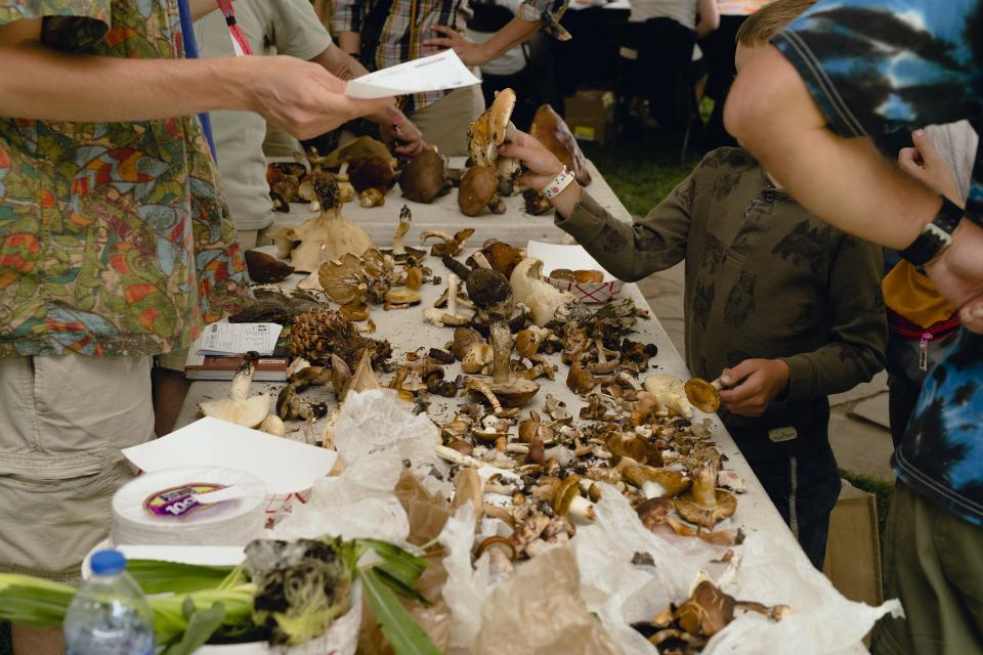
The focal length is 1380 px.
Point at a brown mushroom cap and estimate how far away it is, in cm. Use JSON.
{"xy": [560, 141], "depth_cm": 314.0}
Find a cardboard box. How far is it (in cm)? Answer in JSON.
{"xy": [854, 547], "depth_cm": 280.2}
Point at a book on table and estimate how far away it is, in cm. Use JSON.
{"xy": [231, 361], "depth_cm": 261.5}
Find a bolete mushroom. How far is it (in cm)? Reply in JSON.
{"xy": [322, 233], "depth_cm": 319.5}
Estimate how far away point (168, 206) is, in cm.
225.4
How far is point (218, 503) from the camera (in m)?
1.98
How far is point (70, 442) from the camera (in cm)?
224.1
